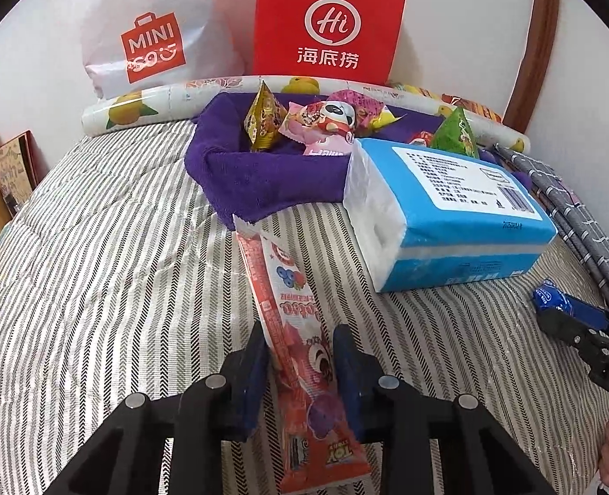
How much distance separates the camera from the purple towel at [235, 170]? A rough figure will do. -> 17 cm
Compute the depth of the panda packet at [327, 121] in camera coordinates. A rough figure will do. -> 20 cm
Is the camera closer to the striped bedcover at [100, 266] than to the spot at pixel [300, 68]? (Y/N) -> Y
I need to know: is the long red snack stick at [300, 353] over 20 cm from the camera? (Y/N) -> N
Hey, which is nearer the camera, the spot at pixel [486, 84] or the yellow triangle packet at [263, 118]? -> The yellow triangle packet at [263, 118]
